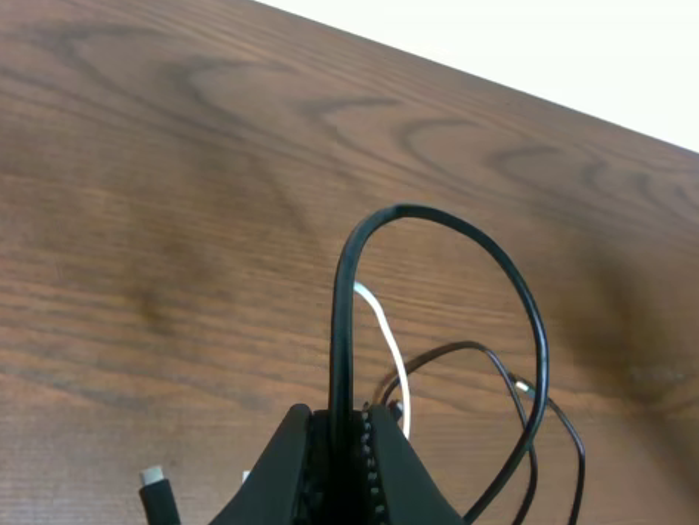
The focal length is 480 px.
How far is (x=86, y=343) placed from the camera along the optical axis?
292 millimetres

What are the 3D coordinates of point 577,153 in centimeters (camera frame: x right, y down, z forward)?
(26.0, -12.5, 55.3)

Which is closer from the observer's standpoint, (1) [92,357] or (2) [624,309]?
(1) [92,357]

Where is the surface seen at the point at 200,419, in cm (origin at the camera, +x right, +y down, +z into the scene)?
(-9.6, 10.1, 30.6)

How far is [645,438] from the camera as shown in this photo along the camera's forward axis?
0.464 metres

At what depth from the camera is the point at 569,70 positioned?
20.22 inches

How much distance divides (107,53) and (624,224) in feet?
1.784

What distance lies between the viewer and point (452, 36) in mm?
468

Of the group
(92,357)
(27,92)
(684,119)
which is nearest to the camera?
(92,357)

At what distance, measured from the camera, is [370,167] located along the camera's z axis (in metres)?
0.424

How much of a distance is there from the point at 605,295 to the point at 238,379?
1.268ft

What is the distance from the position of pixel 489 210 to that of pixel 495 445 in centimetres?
21.4

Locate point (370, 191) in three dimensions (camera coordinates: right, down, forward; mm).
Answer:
(18, -61, 416)

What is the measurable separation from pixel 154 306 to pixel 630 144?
58.8cm

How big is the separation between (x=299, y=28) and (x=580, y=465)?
1.520 feet

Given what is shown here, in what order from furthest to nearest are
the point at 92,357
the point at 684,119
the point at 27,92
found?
the point at 684,119
the point at 27,92
the point at 92,357

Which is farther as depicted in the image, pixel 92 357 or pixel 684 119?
pixel 684 119

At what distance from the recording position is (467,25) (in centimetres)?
45.7

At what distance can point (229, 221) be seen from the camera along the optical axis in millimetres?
355

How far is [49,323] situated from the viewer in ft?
0.941

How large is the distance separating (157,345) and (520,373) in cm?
30.3

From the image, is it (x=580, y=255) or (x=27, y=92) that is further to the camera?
(x=580, y=255)

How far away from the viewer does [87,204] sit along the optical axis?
31.6 centimetres
